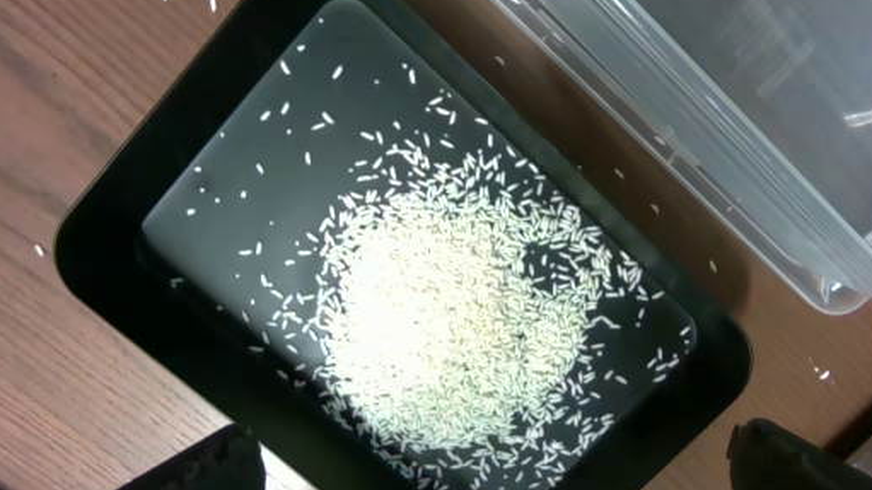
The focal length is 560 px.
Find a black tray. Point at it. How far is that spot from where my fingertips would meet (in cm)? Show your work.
Where the fingertips would meet: pixel (486, 452), depth ≈ 9.5 cm
Black tray: pixel (115, 272), depth ≈ 25.7 cm
Forward = object depth - fingertip depth = 25.7 - 9.5 = 16.2 cm
Right of the fingertips ≈ -17.5 cm
Down from the fingertips ≈ -2.6 cm
Distance = √(forward² + right² + down²) = √(16.2² + (-17.5)² + (-2.6)²) = 24.0 cm
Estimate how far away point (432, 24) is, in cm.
25.6
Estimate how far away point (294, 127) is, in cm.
26.1
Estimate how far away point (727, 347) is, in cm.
26.8
